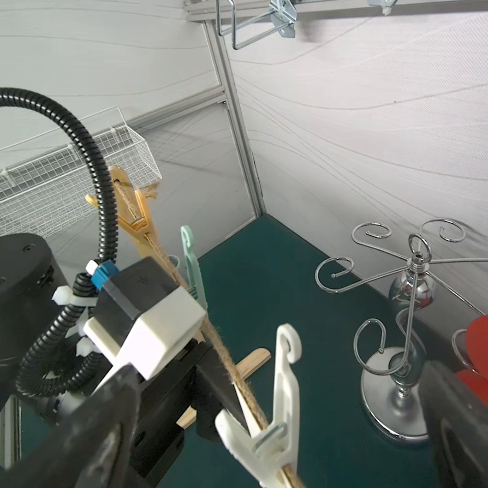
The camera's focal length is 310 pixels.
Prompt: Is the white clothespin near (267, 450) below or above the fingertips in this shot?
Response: below

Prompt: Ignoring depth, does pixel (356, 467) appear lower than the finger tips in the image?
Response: yes

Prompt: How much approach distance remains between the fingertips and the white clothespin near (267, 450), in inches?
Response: 0.6

